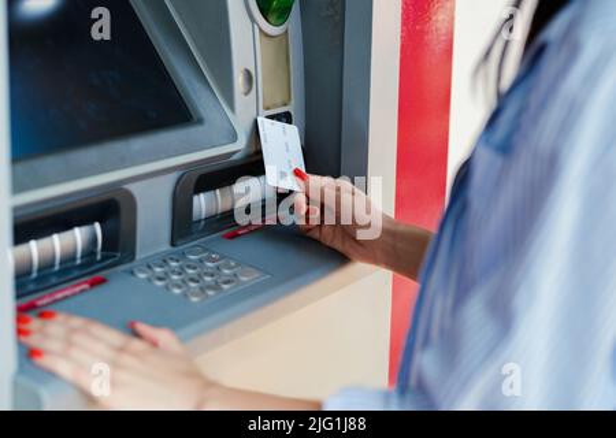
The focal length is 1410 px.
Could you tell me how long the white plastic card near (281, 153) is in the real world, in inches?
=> 3.2 in
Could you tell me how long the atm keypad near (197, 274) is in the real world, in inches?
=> 5.4 in
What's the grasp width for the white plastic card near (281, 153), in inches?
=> 1.8 in
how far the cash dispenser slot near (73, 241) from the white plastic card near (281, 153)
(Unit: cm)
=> 29.4 cm
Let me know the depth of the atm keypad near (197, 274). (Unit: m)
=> 1.448 m
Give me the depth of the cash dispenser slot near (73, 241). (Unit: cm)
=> 141.2 cm
